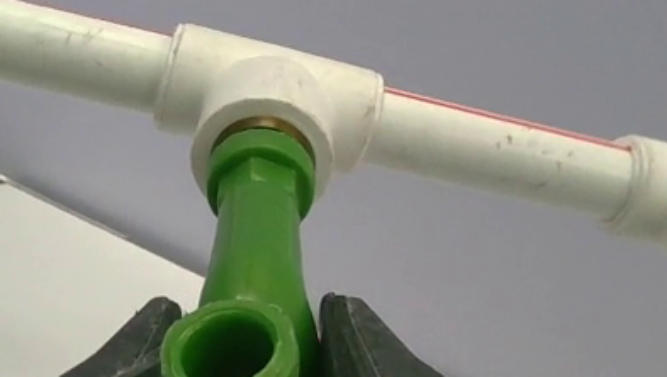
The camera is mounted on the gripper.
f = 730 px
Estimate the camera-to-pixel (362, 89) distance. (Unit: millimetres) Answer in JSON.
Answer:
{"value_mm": 218}
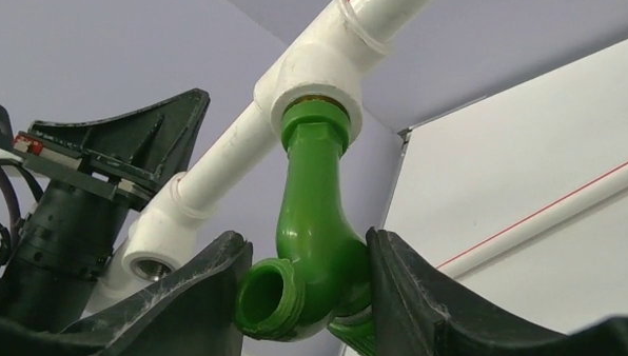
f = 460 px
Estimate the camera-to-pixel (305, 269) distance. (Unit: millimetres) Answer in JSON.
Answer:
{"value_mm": 125}
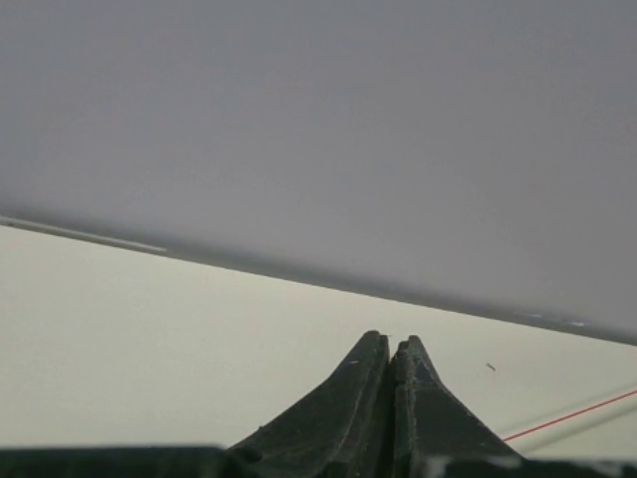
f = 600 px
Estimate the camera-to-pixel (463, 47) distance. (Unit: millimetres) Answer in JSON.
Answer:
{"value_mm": 471}
